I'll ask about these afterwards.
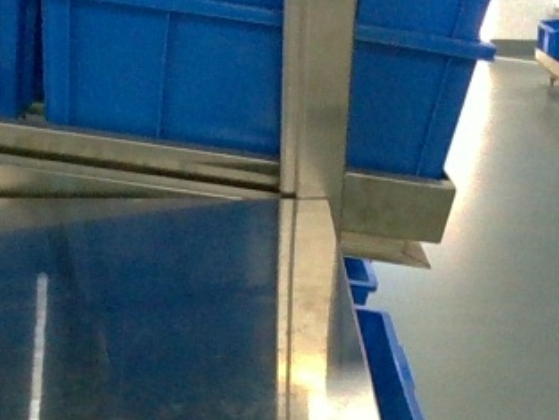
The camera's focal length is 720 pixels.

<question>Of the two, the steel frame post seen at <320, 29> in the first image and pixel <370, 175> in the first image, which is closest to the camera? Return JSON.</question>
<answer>{"result": "steel frame post seen at <320, 29> in the first image"}</answer>
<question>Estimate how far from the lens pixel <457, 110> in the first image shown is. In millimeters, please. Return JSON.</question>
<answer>{"result_mm": 798}</answer>
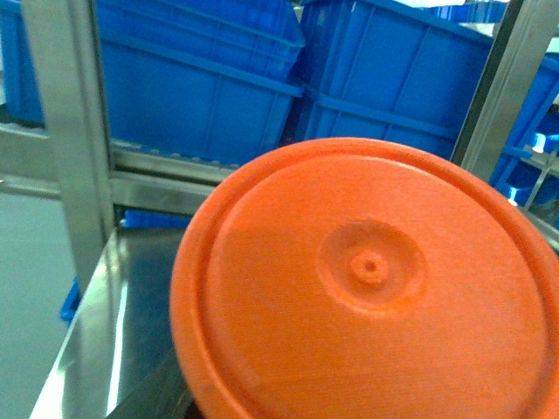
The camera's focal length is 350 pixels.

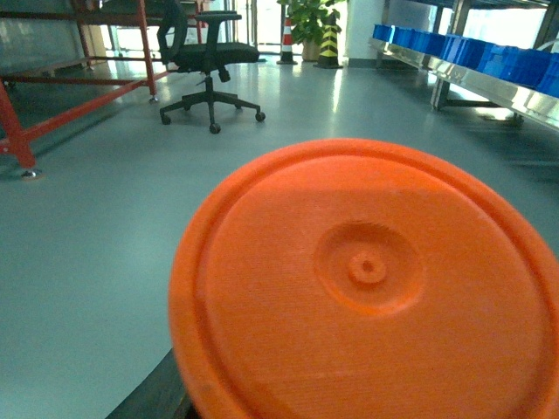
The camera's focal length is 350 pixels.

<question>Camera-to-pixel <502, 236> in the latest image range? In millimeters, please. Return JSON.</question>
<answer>{"result_mm": 73}</answer>
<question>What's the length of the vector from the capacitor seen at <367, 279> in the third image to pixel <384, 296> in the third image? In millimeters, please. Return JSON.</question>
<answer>{"result_mm": 5}</answer>
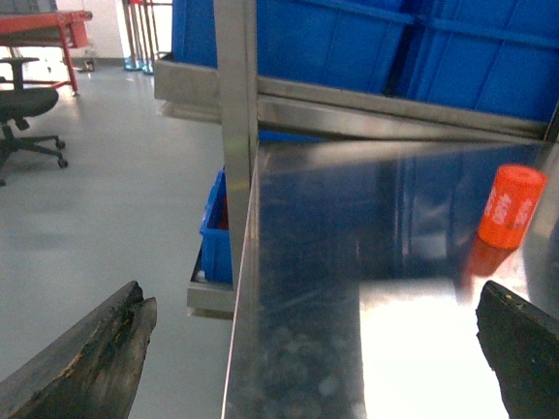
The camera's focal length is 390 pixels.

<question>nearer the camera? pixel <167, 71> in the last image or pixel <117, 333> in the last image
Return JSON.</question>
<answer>{"result": "pixel <117, 333> in the last image"}</answer>
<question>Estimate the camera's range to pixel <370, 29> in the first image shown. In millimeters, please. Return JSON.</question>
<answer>{"result_mm": 764}</answer>
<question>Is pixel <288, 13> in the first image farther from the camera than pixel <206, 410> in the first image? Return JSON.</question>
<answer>{"result": true}</answer>
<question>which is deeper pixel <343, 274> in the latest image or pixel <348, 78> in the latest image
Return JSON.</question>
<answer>{"result": "pixel <348, 78> in the latest image"}</answer>
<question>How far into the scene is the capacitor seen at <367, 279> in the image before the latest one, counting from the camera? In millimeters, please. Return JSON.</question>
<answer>{"result_mm": 70}</answer>
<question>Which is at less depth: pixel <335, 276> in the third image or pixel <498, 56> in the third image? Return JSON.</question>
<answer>{"result": "pixel <335, 276> in the third image"}</answer>
